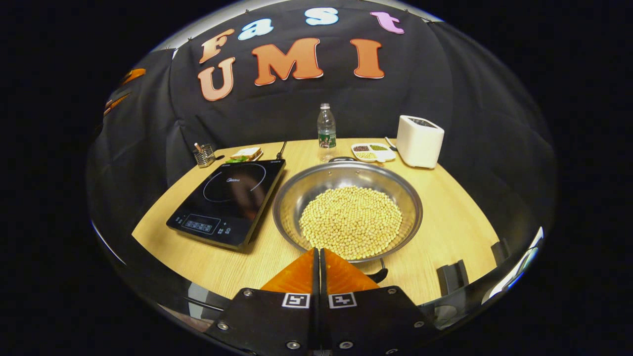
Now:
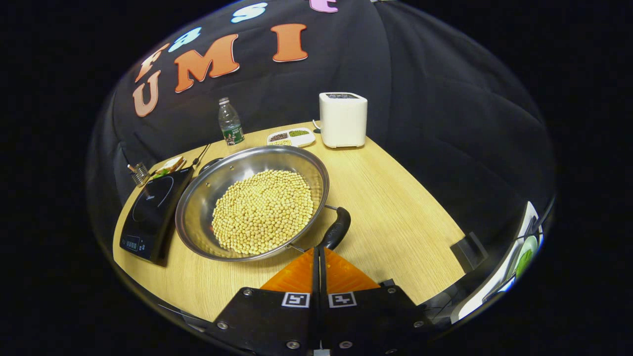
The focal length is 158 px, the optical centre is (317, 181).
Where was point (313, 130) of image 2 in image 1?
[390, 147]
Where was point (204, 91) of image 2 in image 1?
[284, 90]
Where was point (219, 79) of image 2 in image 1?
[301, 82]
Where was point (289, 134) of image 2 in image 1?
[370, 147]
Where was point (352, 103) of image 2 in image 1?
[433, 131]
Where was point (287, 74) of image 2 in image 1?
[365, 90]
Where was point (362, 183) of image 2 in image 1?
[437, 198]
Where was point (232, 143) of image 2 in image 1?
[326, 146]
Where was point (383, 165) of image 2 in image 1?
[448, 186]
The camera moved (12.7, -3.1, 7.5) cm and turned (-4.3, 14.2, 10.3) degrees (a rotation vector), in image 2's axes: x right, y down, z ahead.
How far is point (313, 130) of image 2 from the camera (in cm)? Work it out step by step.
Match in image 1: (390, 147)
Lens distortion: too large to triangulate
Estimated depth ≈ 56.1 cm
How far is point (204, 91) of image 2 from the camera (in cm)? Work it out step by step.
Match in image 1: (284, 90)
Lens distortion: too large to triangulate
Estimated depth ≈ 47.4 cm
